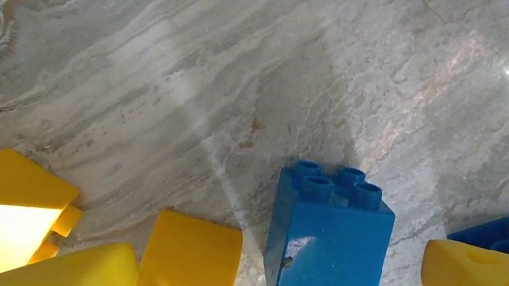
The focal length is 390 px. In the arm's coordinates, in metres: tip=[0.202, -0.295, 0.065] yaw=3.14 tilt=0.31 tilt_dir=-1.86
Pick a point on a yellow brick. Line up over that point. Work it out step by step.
Yellow brick: at (190, 266)
Spot straight below the gripper: (267, 202)
Gap right in the picture: about -0.026 m
Gap up in the picture: about -0.018 m
Picture right, in the arm's axes = (cos(yaw), sin(yaw)) = (cos(3.14), sin(3.14)) = (-1.000, 0.002)
Picture up, in the arm's axes = (-sin(yaw), cos(yaw)) = (-0.002, -1.000)
Move = gap right * picture right + gap up * picture up = -0.026 * (-1.000, 0.002) + (-0.018) * (-0.002, -1.000) = (0.026, 0.018) m
New position = tip + move = (0.202, -0.295) + (0.026, 0.018) = (0.228, -0.277) m
Length of the move = sqrt(0.026^2 + 0.018^2) = 0.032 m
Lined up before moving (within 0.02 m)? 0.032 >= 0.02, so no
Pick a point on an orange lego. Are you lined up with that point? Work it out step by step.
Orange lego: at (9, 202)
Spot straight below the gripper: (267, 202)
Gap right in the picture: about -0.074 m
Gap up in the picture: about 0.010 m
Picture right, in the arm's axes = (cos(yaw), sin(yaw)) = (cos(3.14), sin(3.14)) = (-1.000, 0.002)
Picture up, in the arm's axes = (-sin(yaw), cos(yaw)) = (-0.002, -1.000)
Move = gap right * picture right + gap up * picture up = -0.074 * (-1.000, 0.002) + 0.010 * (-0.002, -1.000) = (0.074, -0.010) m
New position = tip + move = (0.202, -0.295) + (0.074, -0.010) = (0.276, -0.305) m
Length of the move = sqrt(0.074^2 + (-0.010)^2) = 0.075 m
Lined up (within 0.02 m)? 0.075 >= 0.02, so no
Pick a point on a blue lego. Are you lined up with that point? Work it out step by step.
Blue lego: at (332, 222)
Spot straight below the gripper: (267, 202)
Gap right in the picture: about 0.018 m
Gap up in the picture: about 0.001 m
Picture right, in the arm's axes = (cos(yaw), sin(yaw)) = (cos(3.14), sin(3.14)) = (-1.000, 0.002)
Picture up, in the arm's axes = (-sin(yaw), cos(yaw)) = (-0.002, -1.000)
Move = gap right * picture right + gap up * picture up = 0.018 * (-1.000, 0.002) + 0.001 * (-0.002, -1.000) = (-0.018, -0.001) m
New position = tip + move = (0.202, -0.295) + (-0.018, -0.001) = (0.184, -0.296) m
Length of the move = sqrt((-0.018)^2 + (-0.001)^2) = 0.018 m
Lined up (within 0.02 m)? 0.018 < 0.02, so yes
